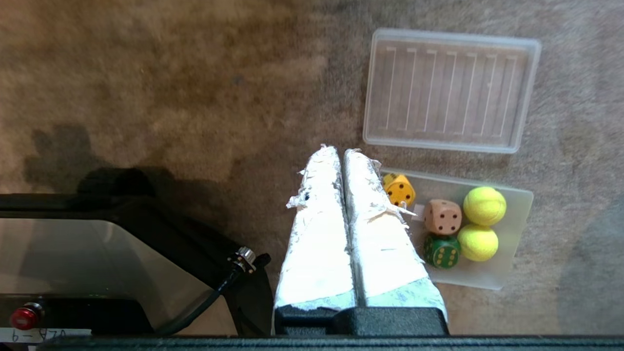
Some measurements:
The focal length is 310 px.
Prompt: Is the spot at (224, 275) located more distant from the camera compared to the yellow die located at (399, 189)?
Options: No | Yes
Response: No

